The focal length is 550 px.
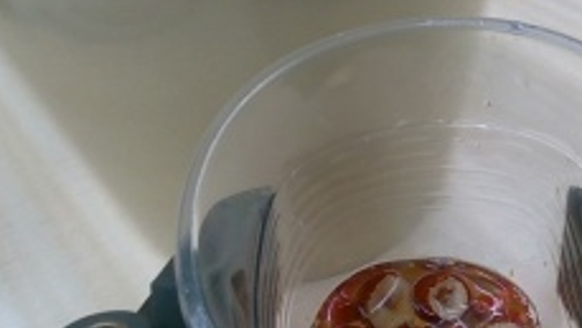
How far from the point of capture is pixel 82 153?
23.2 centimetres

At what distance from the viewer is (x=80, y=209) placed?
0.703ft

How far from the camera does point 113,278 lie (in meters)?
0.194

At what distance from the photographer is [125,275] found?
0.636ft

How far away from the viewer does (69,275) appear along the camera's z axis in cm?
19.6

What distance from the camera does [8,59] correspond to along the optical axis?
0.909ft

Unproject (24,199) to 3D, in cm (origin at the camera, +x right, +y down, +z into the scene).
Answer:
(-9.8, 1.4, 22.1)

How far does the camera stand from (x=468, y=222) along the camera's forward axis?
0.155 meters

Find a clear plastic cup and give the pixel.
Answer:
(461,255)

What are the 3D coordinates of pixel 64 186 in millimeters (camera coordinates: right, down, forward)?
(-84, 9, 222)

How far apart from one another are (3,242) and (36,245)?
1.2 cm

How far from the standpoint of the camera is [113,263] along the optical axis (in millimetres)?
198
